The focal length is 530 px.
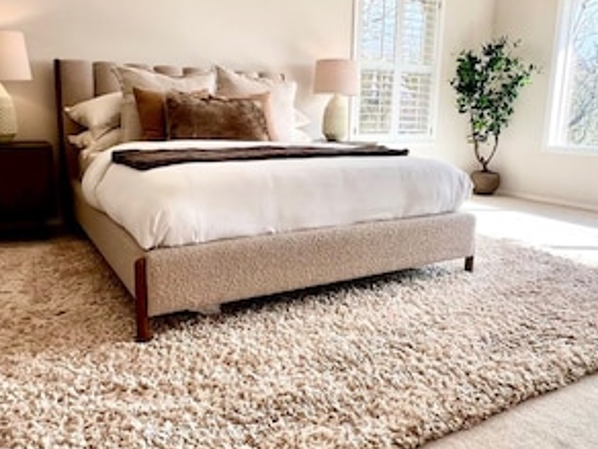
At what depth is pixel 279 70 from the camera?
15.1ft

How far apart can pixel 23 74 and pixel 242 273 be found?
6.92 feet

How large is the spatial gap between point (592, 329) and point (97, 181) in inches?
91.9

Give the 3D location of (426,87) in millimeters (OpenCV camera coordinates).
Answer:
(1319, -1404, 5522)

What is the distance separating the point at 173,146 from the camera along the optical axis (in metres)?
2.75

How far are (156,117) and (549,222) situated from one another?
3.14 m

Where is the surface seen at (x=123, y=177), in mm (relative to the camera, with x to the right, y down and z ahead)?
(-743, -196, 2277)

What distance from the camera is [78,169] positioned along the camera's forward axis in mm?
3435

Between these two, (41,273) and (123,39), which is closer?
(41,273)

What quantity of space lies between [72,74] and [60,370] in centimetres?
253

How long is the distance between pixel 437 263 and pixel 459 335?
826 millimetres

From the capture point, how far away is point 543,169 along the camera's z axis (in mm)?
5453

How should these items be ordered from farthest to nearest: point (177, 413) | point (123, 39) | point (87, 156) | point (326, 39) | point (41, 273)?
point (326, 39), point (123, 39), point (87, 156), point (41, 273), point (177, 413)

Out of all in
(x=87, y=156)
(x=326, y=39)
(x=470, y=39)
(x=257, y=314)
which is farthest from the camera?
(x=470, y=39)

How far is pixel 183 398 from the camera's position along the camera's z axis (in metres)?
1.57

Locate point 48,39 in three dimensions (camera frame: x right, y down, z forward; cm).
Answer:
(-171, -125, 368)

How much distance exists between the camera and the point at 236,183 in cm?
212

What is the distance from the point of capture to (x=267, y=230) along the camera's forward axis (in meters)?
2.21

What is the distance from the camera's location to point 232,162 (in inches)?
92.3

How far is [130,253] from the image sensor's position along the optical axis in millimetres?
2058

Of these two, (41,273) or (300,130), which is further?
(300,130)

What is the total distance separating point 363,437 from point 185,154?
57.6 inches

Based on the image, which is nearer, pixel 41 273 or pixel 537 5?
pixel 41 273
